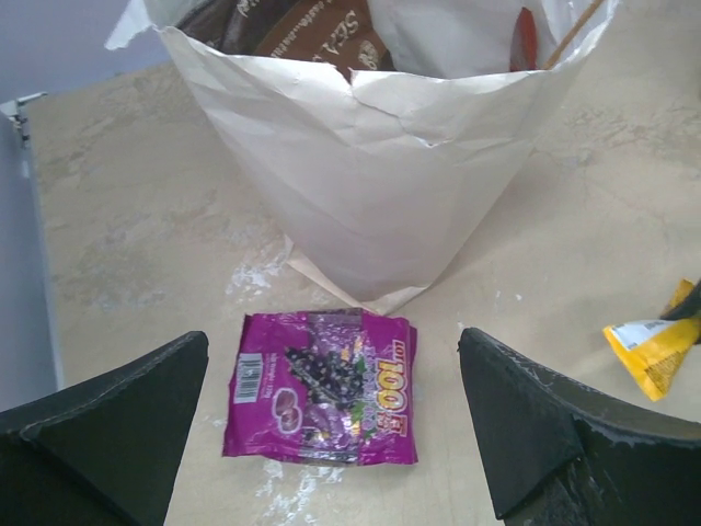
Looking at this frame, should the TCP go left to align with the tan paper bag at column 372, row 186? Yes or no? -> No
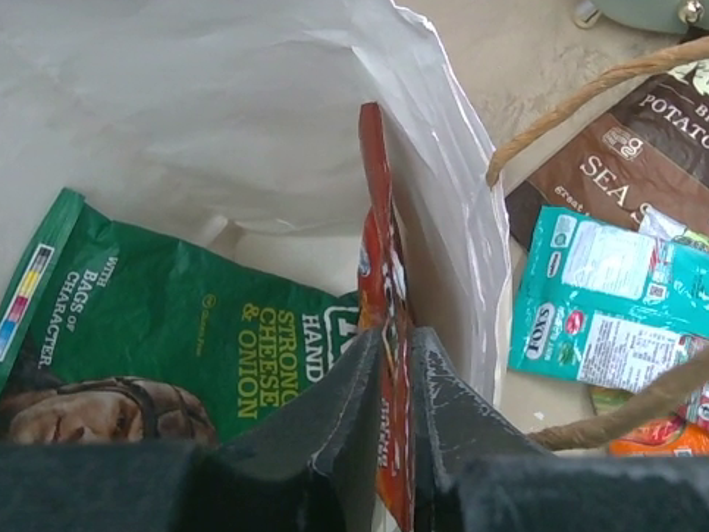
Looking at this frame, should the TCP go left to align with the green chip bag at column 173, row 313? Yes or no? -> Yes
